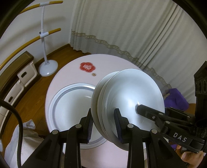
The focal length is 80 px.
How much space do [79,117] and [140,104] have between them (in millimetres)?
215

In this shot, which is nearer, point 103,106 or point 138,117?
point 103,106

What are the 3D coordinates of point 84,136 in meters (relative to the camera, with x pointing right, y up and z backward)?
(-0.017, -0.044, -0.067)

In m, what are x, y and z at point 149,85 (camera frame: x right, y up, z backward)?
(0.092, 0.007, -0.151)

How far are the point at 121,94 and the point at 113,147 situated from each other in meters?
0.218

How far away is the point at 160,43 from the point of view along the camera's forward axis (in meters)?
0.682

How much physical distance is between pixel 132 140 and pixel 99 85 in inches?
3.67

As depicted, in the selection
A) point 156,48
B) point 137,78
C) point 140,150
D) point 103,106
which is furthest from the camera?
point 156,48

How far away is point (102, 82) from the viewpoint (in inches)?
5.25

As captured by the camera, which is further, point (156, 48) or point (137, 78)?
point (156, 48)

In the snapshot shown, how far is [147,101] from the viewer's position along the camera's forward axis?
0.522ft

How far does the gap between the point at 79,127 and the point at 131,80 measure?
0.376 ft

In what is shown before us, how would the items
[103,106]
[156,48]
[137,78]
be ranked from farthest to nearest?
[156,48] → [137,78] → [103,106]

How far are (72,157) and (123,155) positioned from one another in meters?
0.295

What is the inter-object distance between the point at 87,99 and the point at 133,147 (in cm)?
28.7

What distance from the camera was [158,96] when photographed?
0.488ft

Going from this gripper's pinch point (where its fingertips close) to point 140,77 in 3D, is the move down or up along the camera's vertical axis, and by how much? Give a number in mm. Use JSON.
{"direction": "up", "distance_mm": 57}

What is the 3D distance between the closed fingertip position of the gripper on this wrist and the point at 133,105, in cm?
6.9

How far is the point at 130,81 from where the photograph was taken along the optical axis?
143 mm

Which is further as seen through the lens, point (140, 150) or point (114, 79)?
point (114, 79)

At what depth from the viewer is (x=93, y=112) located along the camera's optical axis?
10.6 cm

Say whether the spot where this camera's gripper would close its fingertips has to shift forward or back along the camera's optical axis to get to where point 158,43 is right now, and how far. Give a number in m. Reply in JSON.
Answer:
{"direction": "forward", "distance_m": 0.580}

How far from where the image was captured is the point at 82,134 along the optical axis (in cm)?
6.9

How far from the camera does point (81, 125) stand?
77 millimetres

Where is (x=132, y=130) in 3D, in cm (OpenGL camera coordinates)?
(2.7, -3.9, -6.8)

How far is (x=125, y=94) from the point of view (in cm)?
15.3

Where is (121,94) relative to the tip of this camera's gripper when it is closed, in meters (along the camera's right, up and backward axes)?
(0.032, 0.025, -0.019)
